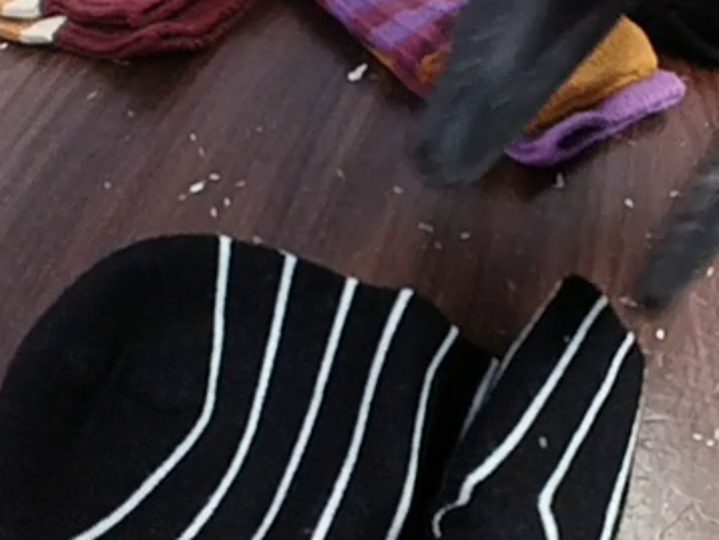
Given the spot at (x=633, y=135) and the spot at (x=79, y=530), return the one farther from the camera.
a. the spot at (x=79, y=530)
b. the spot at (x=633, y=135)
b
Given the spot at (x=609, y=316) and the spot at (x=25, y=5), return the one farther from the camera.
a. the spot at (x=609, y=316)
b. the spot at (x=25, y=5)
b
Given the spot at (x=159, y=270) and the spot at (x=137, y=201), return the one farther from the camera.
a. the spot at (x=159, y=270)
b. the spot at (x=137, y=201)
b
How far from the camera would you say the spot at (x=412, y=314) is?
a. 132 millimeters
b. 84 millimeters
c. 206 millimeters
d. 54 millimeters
a
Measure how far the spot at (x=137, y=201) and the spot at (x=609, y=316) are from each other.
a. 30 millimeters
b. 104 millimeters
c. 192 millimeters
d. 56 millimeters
b
